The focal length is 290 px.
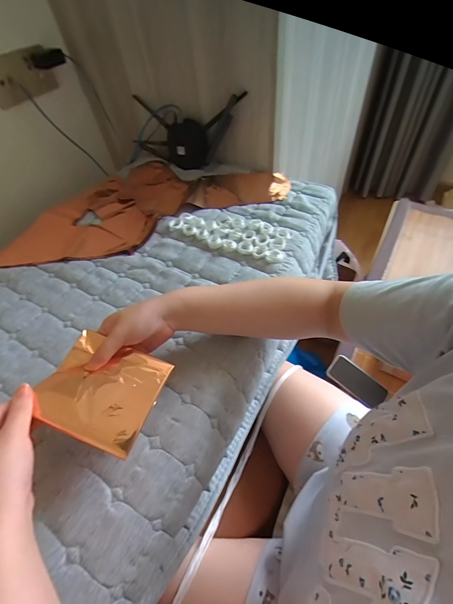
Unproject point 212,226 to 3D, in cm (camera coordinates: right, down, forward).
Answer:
(-3.0, -15.6, 60.2)

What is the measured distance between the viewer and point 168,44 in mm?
658

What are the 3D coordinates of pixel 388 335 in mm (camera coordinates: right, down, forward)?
(186, 38, 335)

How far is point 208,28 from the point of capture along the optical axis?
59.1 centimetres

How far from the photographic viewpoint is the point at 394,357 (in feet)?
1.103

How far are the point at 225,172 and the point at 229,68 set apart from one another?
209mm

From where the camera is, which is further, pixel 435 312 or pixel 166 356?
pixel 166 356

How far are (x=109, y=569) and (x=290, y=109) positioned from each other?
33.15 inches

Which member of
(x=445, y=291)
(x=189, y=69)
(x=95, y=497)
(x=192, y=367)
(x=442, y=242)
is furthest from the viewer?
(x=442, y=242)

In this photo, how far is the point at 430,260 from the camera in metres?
1.052

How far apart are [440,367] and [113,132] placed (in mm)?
960

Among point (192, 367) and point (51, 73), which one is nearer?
point (192, 367)

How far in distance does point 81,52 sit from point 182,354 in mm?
813

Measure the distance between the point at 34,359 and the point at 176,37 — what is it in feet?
2.373

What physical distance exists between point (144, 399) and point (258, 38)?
0.646m

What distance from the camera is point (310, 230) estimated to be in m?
0.594

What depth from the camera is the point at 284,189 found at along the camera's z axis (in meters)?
0.684

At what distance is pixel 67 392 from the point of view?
0.349 meters

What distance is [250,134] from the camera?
2.158 feet

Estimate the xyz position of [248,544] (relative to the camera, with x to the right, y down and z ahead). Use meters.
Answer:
(0.039, 0.435, 0.523)

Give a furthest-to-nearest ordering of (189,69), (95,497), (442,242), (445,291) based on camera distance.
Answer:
(442,242)
(189,69)
(95,497)
(445,291)

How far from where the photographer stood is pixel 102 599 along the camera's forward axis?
0.296m

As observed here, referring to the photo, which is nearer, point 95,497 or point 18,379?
point 95,497
